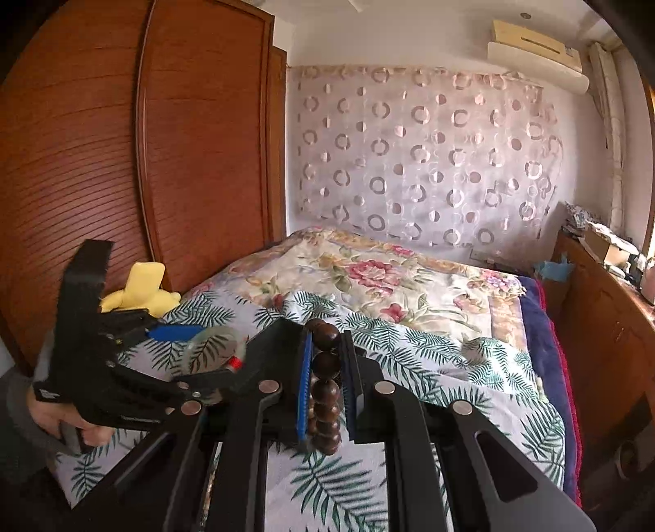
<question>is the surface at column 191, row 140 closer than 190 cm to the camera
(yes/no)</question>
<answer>yes</answer>
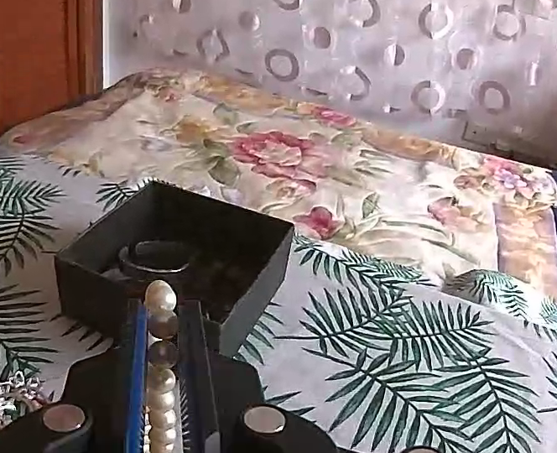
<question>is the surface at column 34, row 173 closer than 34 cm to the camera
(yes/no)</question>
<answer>no</answer>
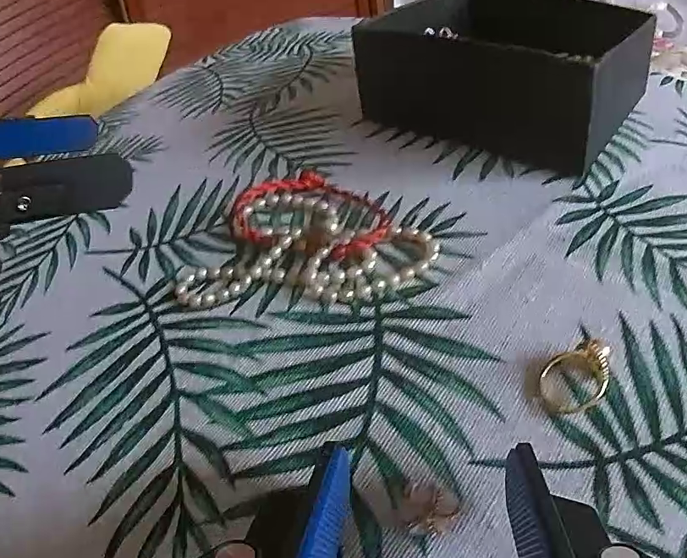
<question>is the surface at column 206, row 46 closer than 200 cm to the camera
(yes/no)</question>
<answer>yes</answer>
